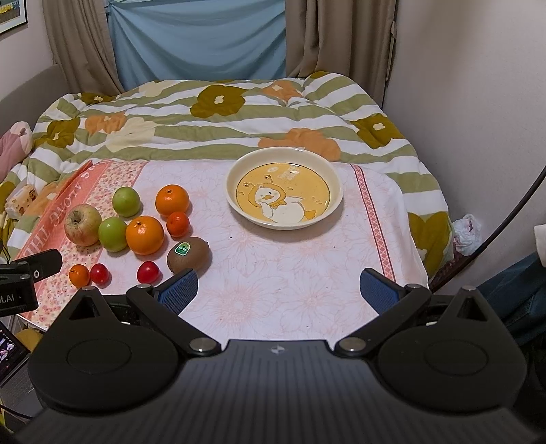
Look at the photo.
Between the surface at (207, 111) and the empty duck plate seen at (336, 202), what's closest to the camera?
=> the empty duck plate seen at (336, 202)
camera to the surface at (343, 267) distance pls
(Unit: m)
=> 0.350m
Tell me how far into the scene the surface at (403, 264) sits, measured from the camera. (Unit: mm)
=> 341mm
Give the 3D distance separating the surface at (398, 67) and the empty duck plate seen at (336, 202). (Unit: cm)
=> 126.3cm
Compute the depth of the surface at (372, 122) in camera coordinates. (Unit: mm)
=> 969mm
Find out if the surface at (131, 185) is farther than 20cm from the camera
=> yes
